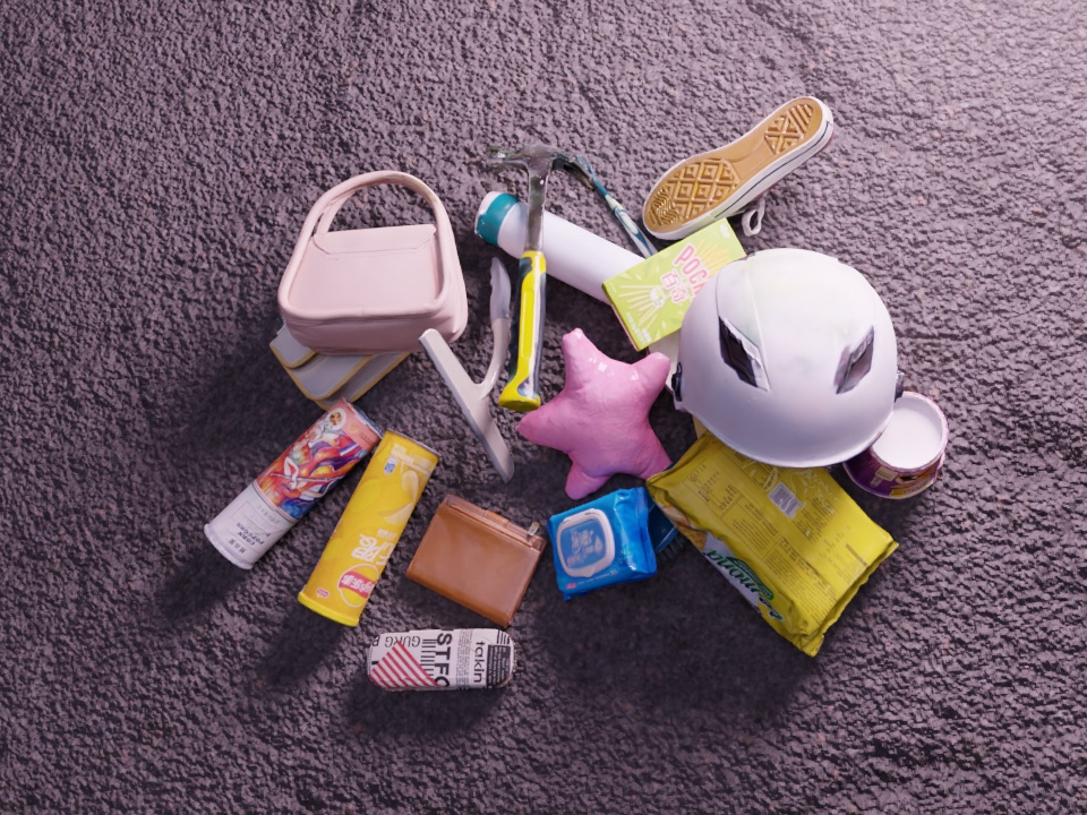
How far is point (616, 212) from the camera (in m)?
1.223
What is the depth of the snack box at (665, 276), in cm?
113.6
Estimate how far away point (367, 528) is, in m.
1.120
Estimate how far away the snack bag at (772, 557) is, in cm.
106.9
